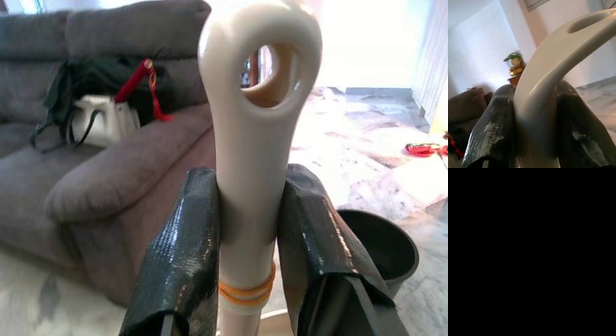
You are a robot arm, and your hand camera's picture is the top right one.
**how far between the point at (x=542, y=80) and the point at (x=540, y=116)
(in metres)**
0.014 metres

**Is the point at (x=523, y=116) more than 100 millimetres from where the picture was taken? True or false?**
false

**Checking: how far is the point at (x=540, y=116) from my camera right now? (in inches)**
2.5 inches

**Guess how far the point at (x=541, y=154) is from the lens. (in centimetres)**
7.3 centimetres

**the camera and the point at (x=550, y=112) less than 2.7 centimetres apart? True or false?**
false

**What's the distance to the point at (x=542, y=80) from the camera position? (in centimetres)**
5.9 centimetres

